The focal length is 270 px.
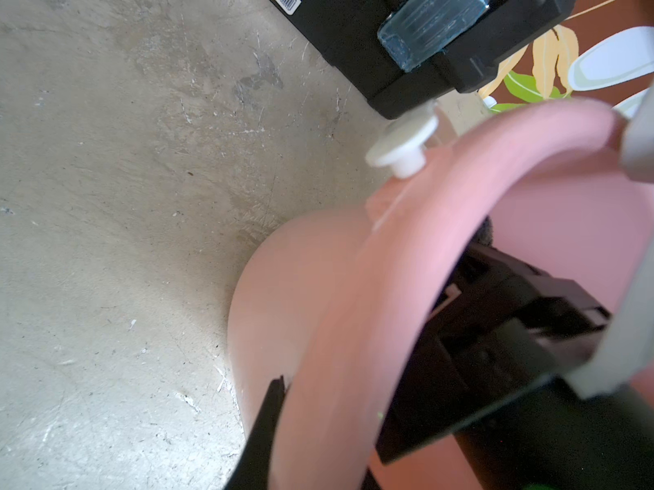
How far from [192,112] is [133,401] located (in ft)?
0.672

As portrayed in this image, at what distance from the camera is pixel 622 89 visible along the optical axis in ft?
1.487

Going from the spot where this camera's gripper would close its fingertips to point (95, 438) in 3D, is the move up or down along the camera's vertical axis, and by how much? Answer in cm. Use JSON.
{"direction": "down", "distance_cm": 6.7}

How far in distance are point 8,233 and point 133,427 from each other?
13.9 cm

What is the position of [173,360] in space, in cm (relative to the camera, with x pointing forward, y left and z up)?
(19.3, 11.3, -8.0)

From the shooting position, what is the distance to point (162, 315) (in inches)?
7.52

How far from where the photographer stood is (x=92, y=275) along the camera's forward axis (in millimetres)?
169

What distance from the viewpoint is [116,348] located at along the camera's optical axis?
174 millimetres

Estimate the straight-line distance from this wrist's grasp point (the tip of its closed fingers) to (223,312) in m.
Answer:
0.143

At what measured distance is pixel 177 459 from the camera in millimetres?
190

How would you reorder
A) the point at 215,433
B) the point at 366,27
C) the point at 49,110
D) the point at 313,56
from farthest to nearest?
the point at 313,56 → the point at 366,27 → the point at 215,433 → the point at 49,110

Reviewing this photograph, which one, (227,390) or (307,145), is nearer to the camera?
(227,390)

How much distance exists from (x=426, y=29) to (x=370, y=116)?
0.362 ft

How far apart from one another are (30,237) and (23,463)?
12.3 cm

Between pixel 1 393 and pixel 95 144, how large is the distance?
15.0 centimetres

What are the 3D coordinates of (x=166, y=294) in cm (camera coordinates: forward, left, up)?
(19.3, 11.9, -3.4)

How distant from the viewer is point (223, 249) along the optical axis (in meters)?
0.220

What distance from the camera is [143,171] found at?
0.623 feet

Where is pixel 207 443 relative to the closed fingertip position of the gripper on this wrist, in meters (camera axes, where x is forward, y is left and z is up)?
(0.107, 0.083, -0.092)

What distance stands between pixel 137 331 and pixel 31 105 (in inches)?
5.97

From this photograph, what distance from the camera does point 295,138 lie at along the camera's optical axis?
26.8 centimetres

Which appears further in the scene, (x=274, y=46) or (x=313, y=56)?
(x=313, y=56)

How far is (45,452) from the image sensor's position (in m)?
0.151

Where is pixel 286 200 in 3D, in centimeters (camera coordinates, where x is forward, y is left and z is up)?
(25.6, 4.0, 3.9)

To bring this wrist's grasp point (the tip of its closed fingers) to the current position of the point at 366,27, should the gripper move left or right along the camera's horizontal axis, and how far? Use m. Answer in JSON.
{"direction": "right", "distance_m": 0.042}

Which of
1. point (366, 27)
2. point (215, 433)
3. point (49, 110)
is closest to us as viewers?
point (49, 110)

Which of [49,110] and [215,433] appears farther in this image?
[215,433]
